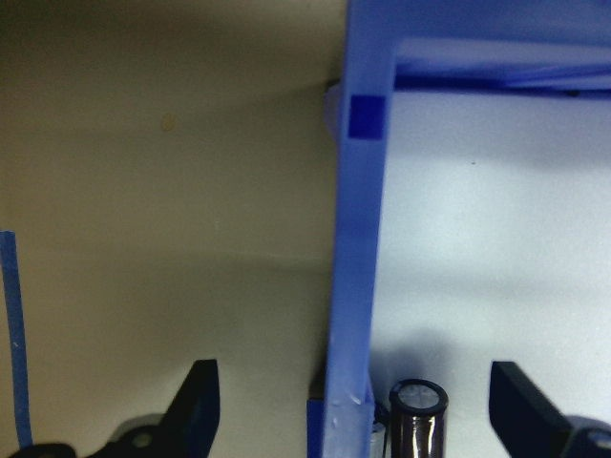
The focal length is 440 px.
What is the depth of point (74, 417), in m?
0.279
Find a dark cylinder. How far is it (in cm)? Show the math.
Pixel: (417, 415)
Edge pixels: (389, 418), (444, 418)
Span in pixels = 444 - 389 = 55 px
Actual span: about 2.7 cm
Depth = focal length * actual span / span in pixels = 440 * 2.7 / 55 = 21.6 cm
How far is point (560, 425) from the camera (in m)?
0.104
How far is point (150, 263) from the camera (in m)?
0.254
